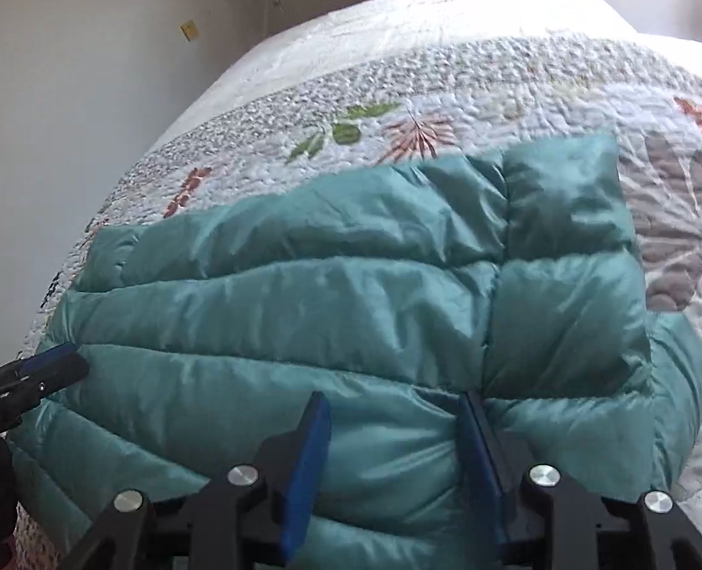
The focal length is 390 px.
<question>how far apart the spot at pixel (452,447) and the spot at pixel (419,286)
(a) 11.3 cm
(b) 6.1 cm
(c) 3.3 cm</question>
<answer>b</answer>
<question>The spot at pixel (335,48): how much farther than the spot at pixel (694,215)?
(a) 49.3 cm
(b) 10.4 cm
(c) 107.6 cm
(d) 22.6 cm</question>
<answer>a</answer>
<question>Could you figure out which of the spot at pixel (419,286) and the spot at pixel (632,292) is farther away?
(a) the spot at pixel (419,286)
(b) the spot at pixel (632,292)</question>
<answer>a</answer>
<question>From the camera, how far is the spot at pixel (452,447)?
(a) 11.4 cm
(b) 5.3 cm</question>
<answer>a</answer>
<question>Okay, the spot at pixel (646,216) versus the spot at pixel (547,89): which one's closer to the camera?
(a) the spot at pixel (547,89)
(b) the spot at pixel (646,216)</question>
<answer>b</answer>
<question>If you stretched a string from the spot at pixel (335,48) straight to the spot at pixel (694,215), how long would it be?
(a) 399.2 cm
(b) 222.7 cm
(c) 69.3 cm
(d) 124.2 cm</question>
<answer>c</answer>
